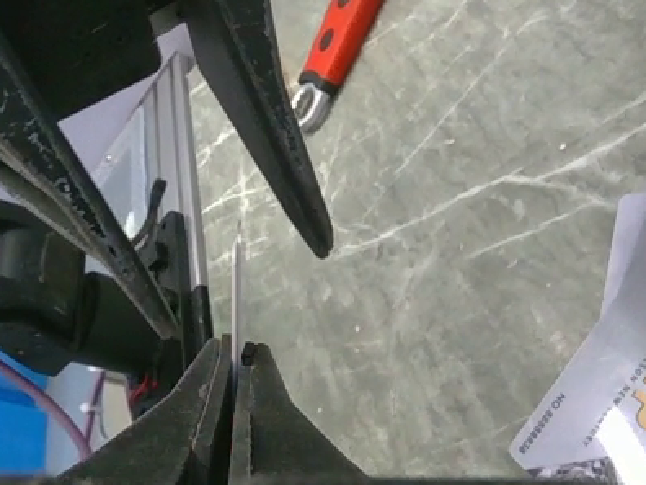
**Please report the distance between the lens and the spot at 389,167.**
I'd say 37.0 centimeters.

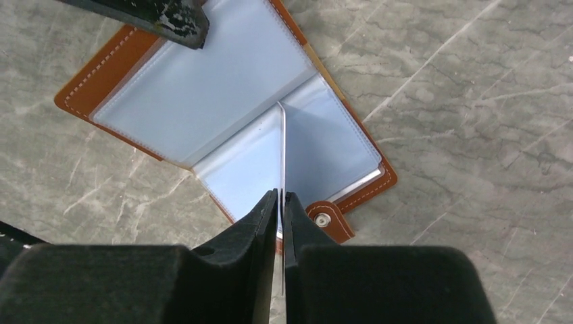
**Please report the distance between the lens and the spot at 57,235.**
I'd say 22.1 centimeters.

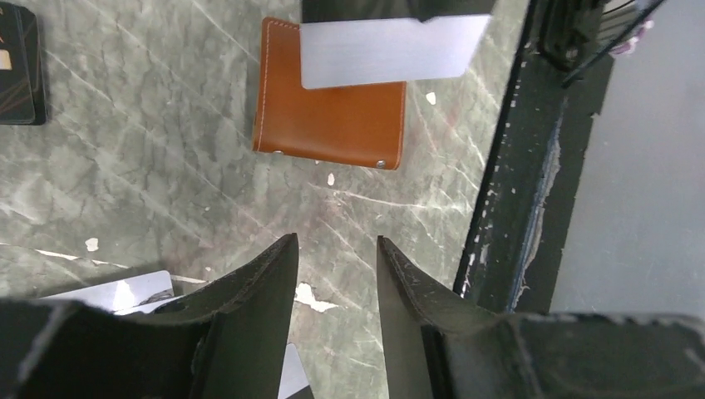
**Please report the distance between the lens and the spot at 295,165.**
I'd say 23.8 centimeters.

